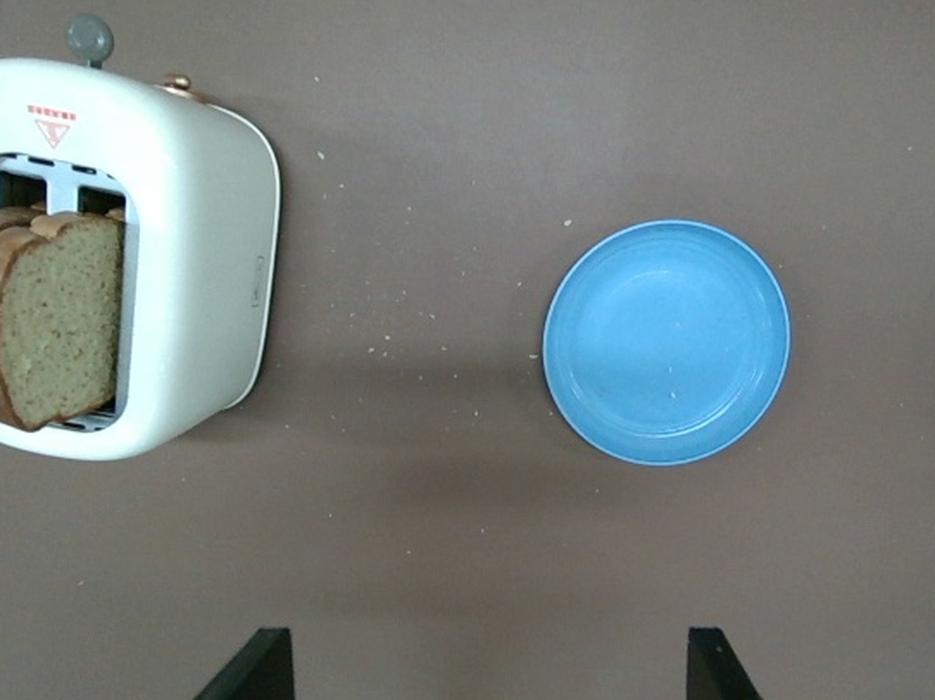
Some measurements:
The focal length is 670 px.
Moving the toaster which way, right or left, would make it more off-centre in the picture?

Left.

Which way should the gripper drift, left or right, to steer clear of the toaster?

Right.

